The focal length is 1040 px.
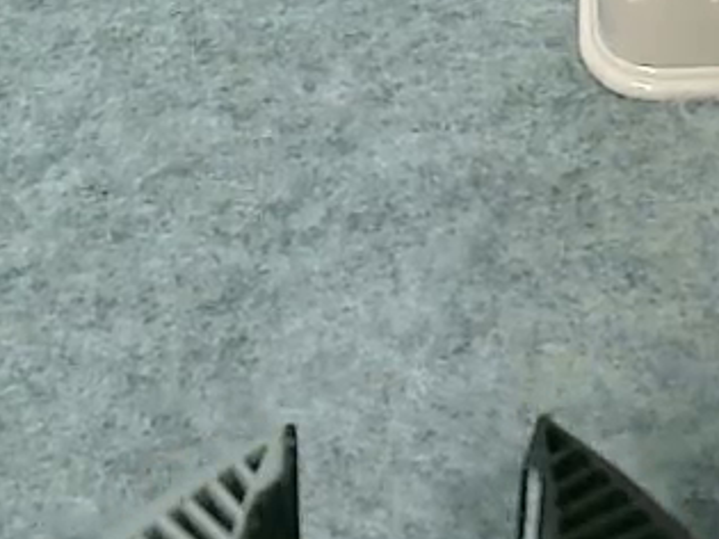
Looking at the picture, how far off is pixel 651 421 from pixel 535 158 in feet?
0.20

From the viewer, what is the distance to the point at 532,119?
0.22 meters

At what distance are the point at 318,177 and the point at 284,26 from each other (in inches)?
2.00

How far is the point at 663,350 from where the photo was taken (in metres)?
0.19

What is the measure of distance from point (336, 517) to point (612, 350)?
59 millimetres

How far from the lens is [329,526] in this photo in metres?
0.19

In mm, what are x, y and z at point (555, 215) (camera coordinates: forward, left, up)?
(207, -39, 11)

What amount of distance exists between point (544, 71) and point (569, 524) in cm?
13.1

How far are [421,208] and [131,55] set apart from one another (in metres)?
0.09

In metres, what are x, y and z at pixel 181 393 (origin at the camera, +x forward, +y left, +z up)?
(0.197, 0.034, -0.024)

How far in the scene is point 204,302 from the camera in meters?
0.21

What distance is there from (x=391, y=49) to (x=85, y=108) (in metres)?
0.07

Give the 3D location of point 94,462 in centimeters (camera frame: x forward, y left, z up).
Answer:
(19.3, 4.9, -3.6)

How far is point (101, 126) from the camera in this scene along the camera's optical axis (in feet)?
0.80

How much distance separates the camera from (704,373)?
0.19m

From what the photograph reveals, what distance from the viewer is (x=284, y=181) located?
8.75 inches

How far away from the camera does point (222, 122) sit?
9.31 inches

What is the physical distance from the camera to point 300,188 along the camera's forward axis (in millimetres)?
220
